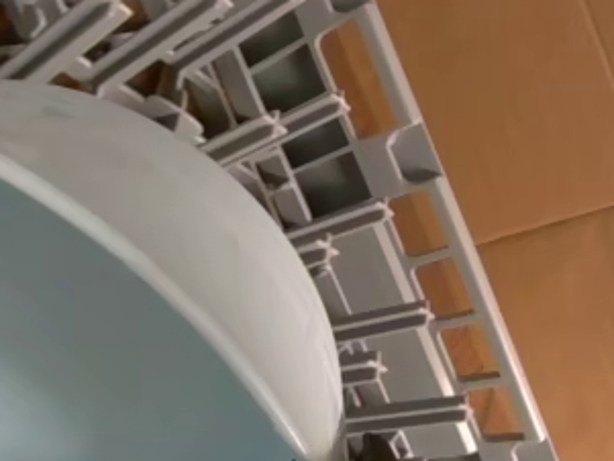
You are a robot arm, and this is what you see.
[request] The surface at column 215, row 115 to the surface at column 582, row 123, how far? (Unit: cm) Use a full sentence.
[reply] Taking depth into account, the surface at column 215, row 115 and the surface at column 582, row 123 are 25 centimeters apart.
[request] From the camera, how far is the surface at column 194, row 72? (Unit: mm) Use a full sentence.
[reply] In camera coordinates, the surface at column 194, row 72 has a depth of 342 millimeters.
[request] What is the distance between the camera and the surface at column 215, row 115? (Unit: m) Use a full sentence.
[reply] Along the camera's viewing axis, the surface at column 215, row 115 is 0.36 meters out.
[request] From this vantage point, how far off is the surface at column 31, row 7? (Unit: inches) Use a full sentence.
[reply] From the viewpoint of this photo, the surface at column 31, row 7 is 11 inches away.
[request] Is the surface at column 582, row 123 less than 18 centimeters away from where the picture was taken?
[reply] no
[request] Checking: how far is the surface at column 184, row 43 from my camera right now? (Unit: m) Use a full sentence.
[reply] From the lens, the surface at column 184, row 43 is about 0.33 meters away.
